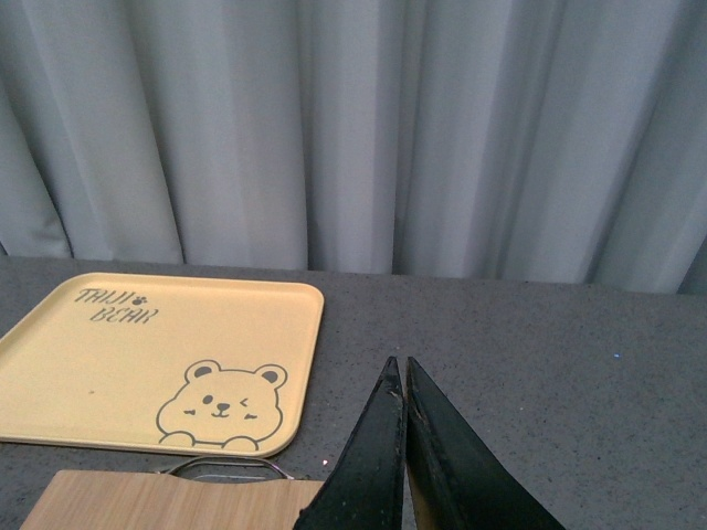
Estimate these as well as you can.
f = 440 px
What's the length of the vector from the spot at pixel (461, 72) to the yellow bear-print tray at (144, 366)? Straight line: 430 mm.
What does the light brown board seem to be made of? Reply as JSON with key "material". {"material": "wood"}
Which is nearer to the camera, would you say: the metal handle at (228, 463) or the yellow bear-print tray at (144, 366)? That's the metal handle.
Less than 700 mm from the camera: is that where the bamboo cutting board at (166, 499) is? yep
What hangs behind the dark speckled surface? Grey curtains
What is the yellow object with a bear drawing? A tray
